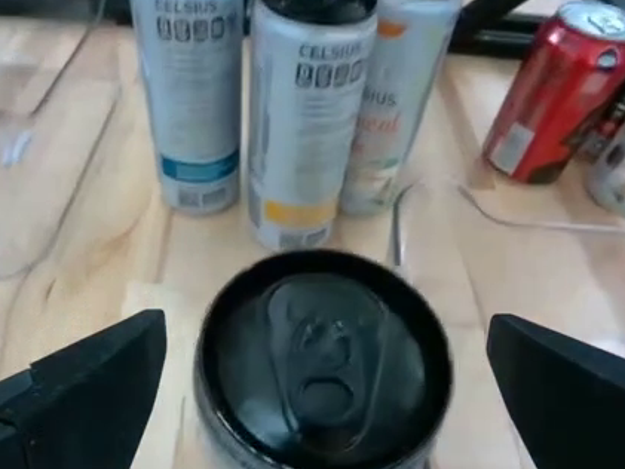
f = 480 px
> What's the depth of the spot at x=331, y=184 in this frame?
around 279mm
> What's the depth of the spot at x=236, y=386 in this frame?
around 124mm
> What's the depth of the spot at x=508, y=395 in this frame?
around 100mm
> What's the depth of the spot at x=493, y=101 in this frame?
around 478mm
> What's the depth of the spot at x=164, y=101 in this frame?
around 261mm
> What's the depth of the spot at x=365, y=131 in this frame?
around 302mm
